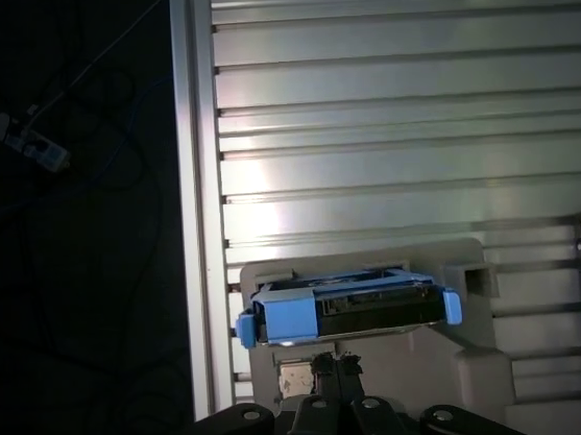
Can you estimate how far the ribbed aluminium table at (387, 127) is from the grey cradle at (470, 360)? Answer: 8.8 in.
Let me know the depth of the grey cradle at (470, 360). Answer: 8.7 in.
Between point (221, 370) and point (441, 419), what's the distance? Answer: 11.5 in.
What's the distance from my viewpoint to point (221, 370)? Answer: 14.4 in.
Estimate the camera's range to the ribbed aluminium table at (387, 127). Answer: 14.8 in.
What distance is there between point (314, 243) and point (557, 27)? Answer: 12.0 in.
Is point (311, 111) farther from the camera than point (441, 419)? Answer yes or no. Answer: Yes.
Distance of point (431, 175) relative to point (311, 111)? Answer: 4.9 in.
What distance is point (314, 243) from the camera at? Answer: 14.6 in.
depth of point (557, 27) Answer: 14.9 in.
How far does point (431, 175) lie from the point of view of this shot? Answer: 14.7 in.
